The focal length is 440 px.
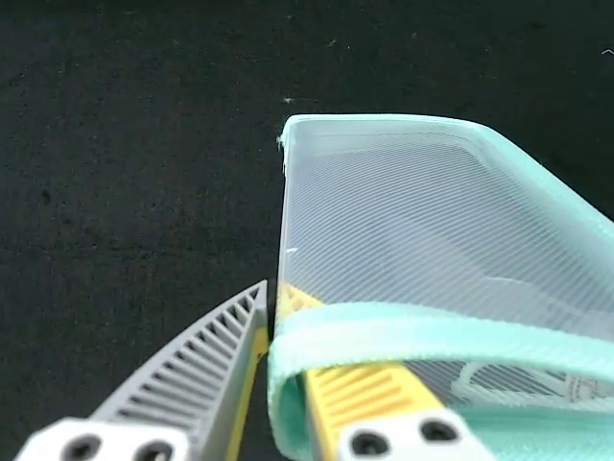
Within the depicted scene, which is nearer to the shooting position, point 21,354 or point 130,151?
point 21,354

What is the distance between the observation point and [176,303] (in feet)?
0.786

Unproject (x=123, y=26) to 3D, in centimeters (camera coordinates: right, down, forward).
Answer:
(-12.0, -13.7, 30.4)

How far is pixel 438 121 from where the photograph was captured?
0.257 m

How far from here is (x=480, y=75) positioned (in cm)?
27.7

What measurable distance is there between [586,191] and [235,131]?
20.8 cm

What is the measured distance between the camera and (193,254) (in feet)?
0.815

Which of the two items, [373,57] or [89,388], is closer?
[89,388]

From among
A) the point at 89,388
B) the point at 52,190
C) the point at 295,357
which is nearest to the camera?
the point at 295,357

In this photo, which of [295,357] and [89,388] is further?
[89,388]

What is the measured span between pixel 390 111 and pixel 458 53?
62 mm

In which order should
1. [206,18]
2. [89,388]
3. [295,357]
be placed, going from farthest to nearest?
[206,18] → [89,388] → [295,357]

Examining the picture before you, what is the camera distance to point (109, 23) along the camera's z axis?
0.305 metres

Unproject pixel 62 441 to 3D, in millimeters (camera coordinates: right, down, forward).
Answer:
(-37, 34, 69)

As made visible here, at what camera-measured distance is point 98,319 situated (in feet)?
0.784

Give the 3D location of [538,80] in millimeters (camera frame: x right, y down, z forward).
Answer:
(151, -90, 274)

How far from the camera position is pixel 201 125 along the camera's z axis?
0.904 ft

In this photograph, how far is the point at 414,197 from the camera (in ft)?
0.730

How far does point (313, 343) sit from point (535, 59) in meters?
0.268

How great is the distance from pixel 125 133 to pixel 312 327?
22.2 cm

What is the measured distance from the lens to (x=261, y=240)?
0.817 feet

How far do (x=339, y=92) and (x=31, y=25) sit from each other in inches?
8.85

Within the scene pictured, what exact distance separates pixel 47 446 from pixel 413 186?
0.195 meters
